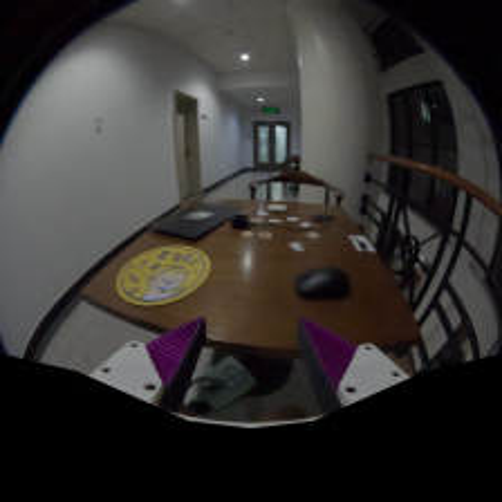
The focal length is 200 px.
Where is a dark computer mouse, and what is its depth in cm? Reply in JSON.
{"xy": [323, 283], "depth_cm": 32.3}
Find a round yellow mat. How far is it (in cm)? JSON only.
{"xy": [162, 274], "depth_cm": 38.8}
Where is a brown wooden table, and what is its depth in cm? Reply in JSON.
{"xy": [247, 270], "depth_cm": 41.0}
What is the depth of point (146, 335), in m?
1.08
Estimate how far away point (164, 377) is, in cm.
7.4
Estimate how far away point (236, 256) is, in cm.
45.7
